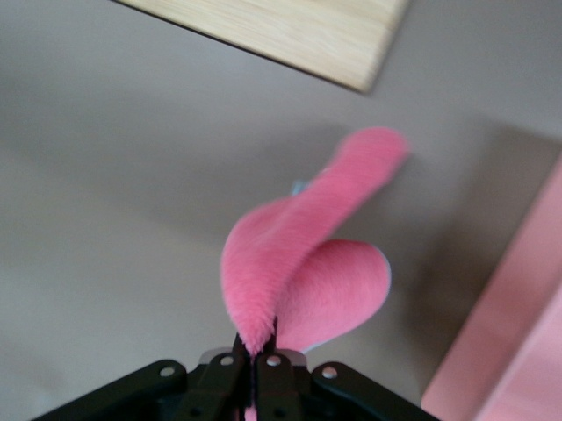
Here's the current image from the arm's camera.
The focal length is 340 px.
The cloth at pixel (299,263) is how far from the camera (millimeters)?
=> 174
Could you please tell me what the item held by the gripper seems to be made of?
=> It seems to be made of a soft, fuzzy fabric.
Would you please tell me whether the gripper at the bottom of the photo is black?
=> Yes, it is black.
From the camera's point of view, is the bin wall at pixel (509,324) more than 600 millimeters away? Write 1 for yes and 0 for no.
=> 0
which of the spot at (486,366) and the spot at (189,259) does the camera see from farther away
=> spot at (189,259)
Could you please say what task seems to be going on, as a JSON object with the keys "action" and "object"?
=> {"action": "picking up or moving", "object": "fuzzy pink cloth-like item"}
